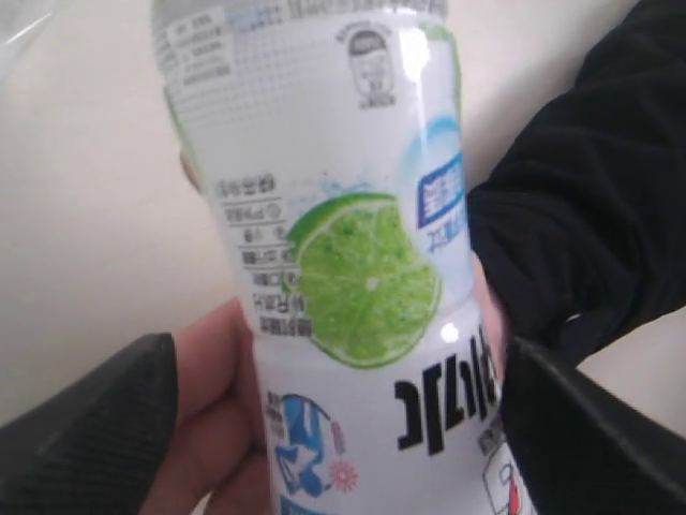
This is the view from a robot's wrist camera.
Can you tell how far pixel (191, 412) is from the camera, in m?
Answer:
Approx. 0.127 meters.
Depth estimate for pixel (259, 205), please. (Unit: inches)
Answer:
Approx. 3.7 inches.
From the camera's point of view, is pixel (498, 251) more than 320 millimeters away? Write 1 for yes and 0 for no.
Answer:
0
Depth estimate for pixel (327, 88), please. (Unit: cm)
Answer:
Approx. 8.7 centimeters.
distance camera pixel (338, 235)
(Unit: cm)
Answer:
Approx. 9.4 centimeters.
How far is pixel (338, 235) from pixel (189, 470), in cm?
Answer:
Approx. 7.2 centimeters.
